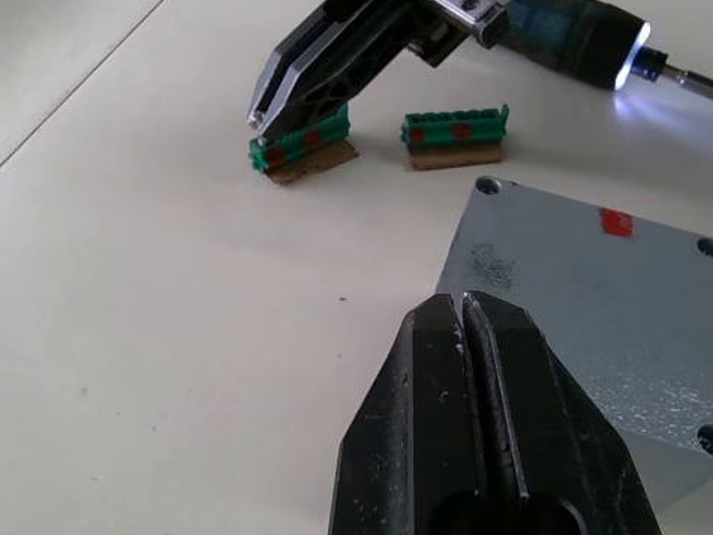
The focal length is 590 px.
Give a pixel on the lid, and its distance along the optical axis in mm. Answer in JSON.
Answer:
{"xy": [596, 298], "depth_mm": 156}

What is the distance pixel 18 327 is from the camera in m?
0.21

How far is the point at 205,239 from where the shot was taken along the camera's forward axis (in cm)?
23.4

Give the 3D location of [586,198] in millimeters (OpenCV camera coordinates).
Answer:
(102, -31, 255)

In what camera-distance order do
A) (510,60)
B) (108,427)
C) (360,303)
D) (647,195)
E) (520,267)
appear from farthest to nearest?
(510,60)
(647,195)
(360,303)
(108,427)
(520,267)

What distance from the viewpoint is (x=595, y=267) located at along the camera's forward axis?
0.533 feet

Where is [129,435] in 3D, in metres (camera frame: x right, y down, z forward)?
(-0.069, 0.051, 0.185)

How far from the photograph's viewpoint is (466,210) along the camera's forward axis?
0.17 meters

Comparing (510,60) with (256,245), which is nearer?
(256,245)

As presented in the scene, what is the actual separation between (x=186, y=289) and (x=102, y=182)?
0.07 meters

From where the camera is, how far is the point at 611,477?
0.06 m

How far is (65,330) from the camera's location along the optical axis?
0.21 metres

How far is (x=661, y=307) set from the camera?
15.4 cm

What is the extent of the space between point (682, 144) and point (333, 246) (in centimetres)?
18.5

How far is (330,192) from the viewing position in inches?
9.92

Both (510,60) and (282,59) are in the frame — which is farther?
(510,60)

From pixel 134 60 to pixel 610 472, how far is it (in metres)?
0.31
